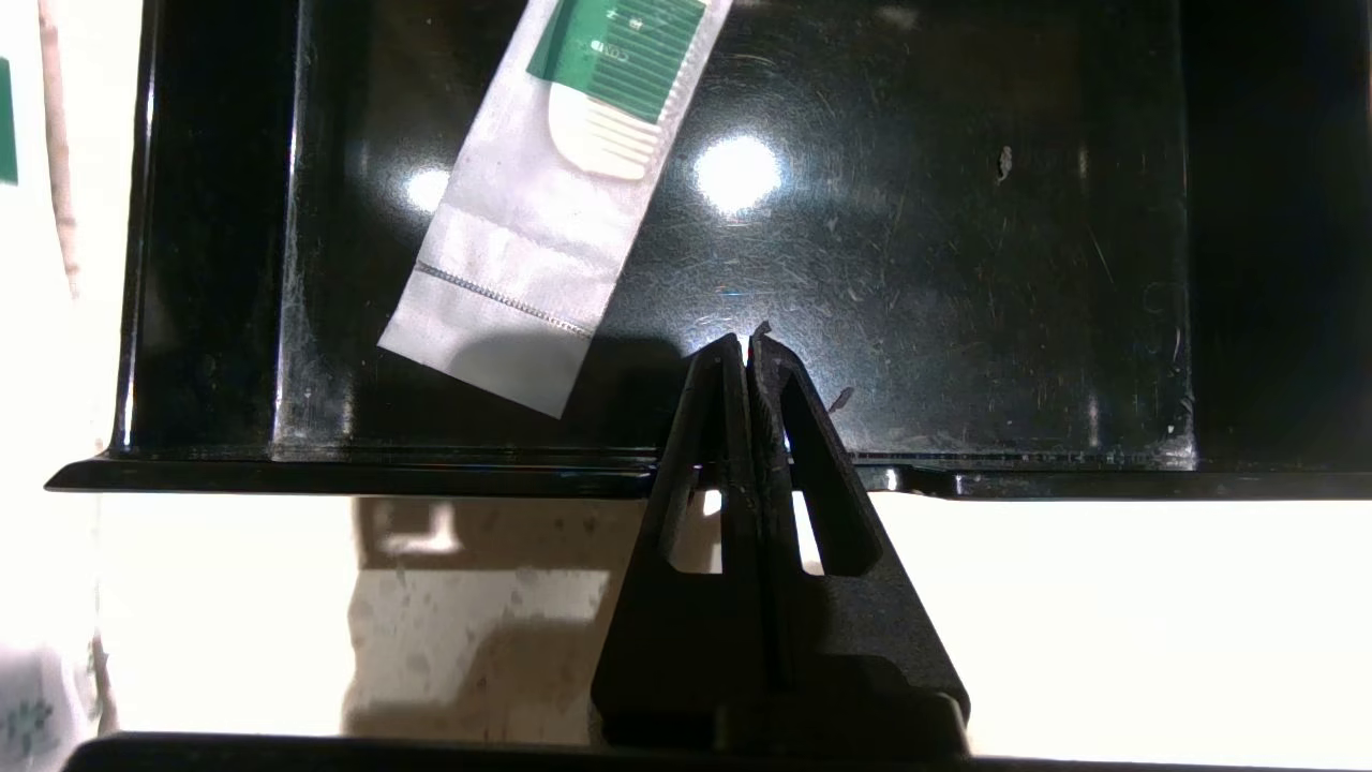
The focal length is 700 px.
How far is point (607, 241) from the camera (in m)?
0.146
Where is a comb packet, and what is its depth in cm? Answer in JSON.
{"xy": [536, 203], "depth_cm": 14.6}
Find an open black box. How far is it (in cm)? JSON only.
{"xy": [964, 269], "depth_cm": 14.8}
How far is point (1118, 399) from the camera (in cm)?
14.8
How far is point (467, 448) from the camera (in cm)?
14.4
